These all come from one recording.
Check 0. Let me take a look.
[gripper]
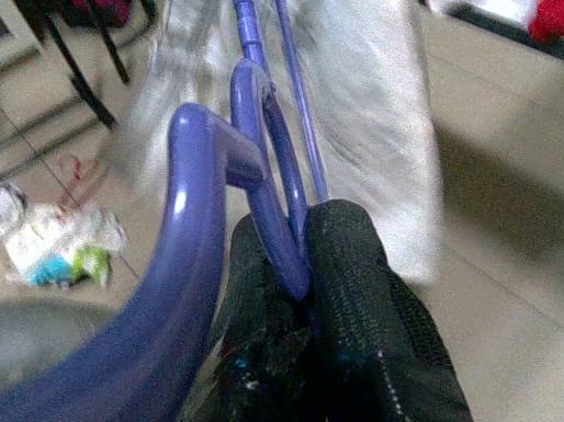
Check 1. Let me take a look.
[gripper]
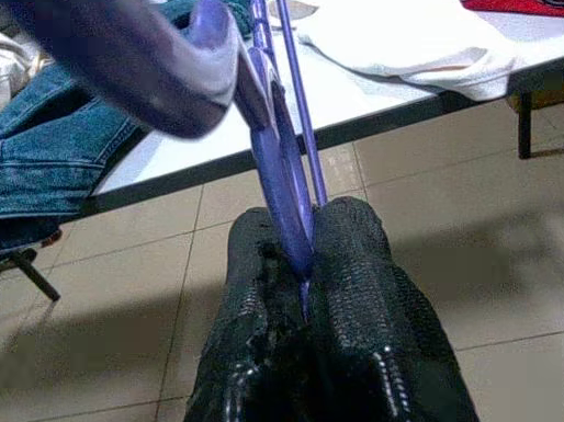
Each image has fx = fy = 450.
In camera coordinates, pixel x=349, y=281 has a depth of 6.4 cm.
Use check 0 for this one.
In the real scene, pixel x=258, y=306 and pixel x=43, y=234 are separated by 118.9 cm, point to point.
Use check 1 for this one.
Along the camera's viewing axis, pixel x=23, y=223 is 27.8 cm out.
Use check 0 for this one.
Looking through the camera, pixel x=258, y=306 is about 6.5 cm away.
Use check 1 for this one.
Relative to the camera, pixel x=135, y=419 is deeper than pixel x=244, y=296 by 87.6 cm.
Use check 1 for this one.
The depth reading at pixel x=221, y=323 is 6.3 cm.
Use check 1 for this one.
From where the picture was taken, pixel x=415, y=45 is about 26.6 cm away.
